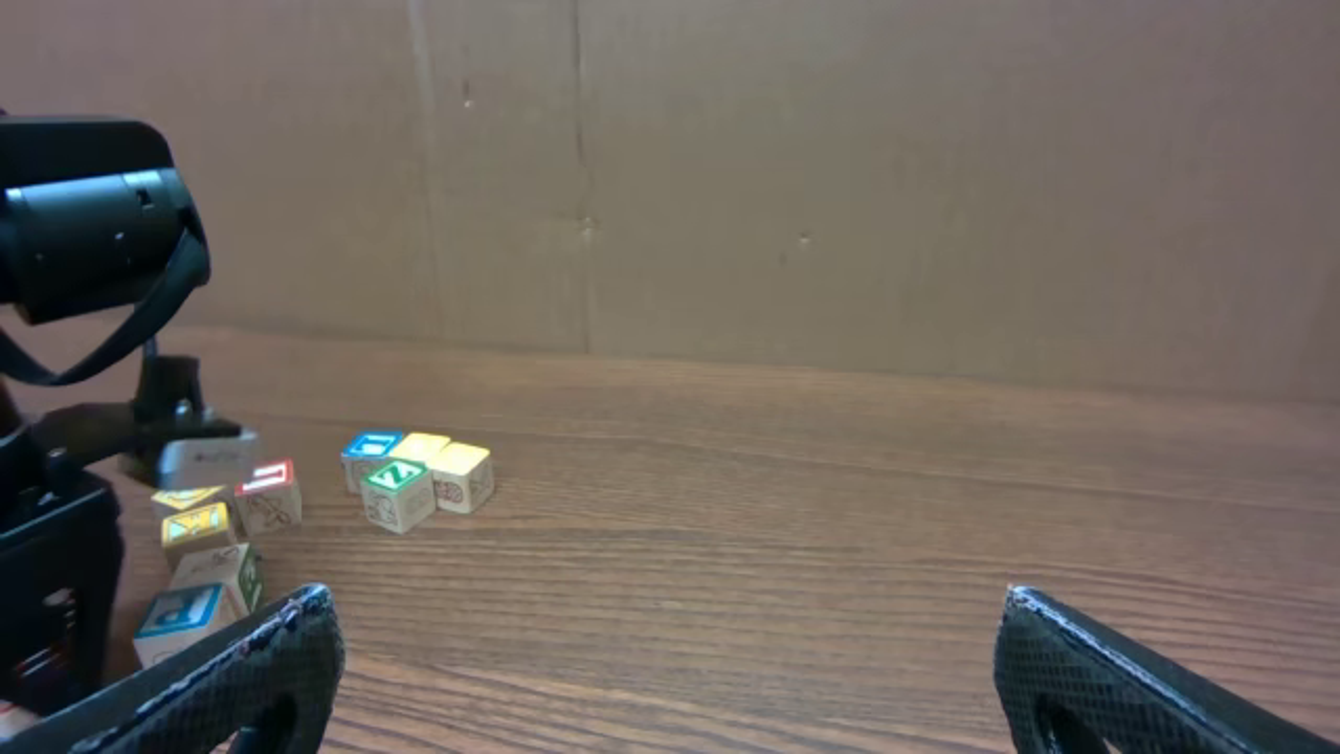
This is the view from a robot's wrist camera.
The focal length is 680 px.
gripper opening for the small wooden block at (398, 505)	0.039 m
camera-nearest of the pale block at (189, 614) and the small wooden block at (398, 505)	the pale block
3D dist the yellow block at (421, 447) to the pale block at (189, 614)	0.157 m
